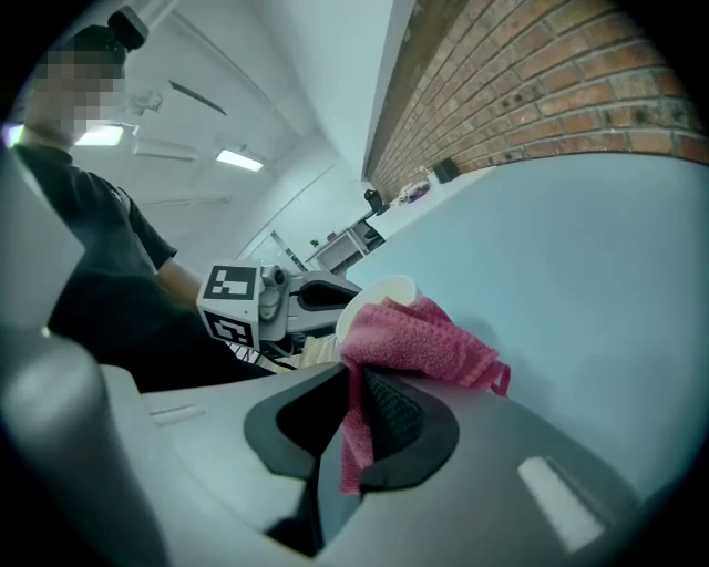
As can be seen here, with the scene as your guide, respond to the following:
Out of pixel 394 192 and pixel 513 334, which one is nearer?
pixel 513 334

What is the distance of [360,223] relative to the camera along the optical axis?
354.1 cm

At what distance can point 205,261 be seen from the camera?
329.4cm

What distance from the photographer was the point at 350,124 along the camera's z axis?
130.0 cm

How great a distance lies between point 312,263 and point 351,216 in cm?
141.3

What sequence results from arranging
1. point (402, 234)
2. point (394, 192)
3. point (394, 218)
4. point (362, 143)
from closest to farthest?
1. point (402, 234)
2. point (394, 218)
3. point (362, 143)
4. point (394, 192)

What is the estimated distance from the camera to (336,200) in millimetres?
3668

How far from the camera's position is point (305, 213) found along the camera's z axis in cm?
370.9

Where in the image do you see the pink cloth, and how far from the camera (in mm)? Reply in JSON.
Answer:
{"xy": [417, 339], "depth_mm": 88}

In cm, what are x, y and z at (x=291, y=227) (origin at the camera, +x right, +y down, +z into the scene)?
(-160.4, -131.0, 378.8)

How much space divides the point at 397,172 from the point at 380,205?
1251 millimetres

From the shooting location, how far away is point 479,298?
0.578ft

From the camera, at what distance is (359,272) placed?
0.526m

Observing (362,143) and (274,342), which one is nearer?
(274,342)

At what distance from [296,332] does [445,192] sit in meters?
0.791

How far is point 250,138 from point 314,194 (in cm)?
176.2

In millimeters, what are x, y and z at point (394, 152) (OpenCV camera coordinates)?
(322, -1163, 1275)

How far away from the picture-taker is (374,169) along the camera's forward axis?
2.319m
